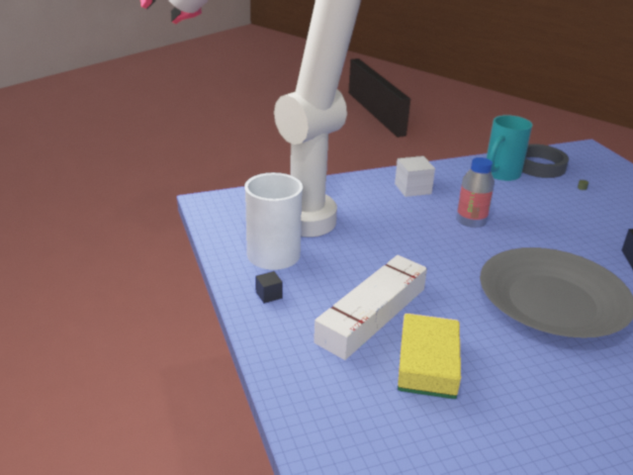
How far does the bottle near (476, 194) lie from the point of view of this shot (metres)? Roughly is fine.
The z-distance from the camera to the bottle near (476, 194) is 1.01 m.
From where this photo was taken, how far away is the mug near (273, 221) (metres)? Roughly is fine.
In this image, the depth of the mug near (273, 221) is roughly 0.89 m.
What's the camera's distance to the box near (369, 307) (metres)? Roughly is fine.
The camera's distance to the box near (369, 307) comes out to 0.81 m.
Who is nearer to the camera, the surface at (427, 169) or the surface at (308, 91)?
Depth-wise, of the surface at (427, 169) and the surface at (308, 91), the nearer is the surface at (308, 91).
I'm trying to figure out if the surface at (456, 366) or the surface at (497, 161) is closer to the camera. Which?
Weighing the surface at (456, 366) against the surface at (497, 161) for camera distance, the nearer is the surface at (456, 366).
